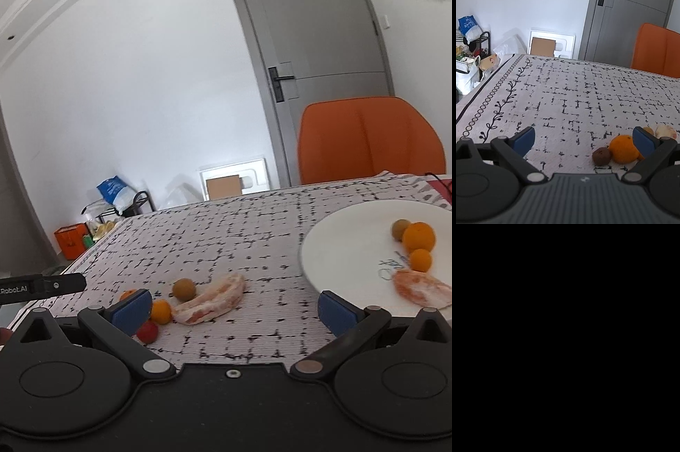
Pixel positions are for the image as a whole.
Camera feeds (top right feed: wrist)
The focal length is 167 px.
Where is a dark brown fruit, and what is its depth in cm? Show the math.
Location: (602, 155)
Edges: (591, 158), (611, 154)
Span in pixels = sqrt((611 - 591)**2 + (158 - 154)**2) = 20 px
Real span ~ 2.5 cm
Distance = focal length * real span / span in pixels = 167 * 2.5 / 20 = 20.9 cm
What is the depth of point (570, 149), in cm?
21.6
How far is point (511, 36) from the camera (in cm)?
157.1
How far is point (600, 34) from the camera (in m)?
1.623
